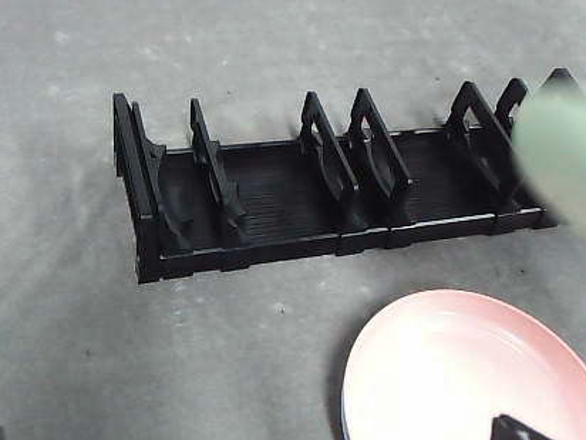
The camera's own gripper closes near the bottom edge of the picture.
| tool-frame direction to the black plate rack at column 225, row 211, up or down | down |
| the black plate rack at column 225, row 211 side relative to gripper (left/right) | left |
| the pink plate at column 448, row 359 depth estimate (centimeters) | 47.5 |
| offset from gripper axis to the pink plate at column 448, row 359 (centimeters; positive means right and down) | 14.5, 14.8 |
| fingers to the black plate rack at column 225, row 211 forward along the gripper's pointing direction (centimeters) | 35.0 |
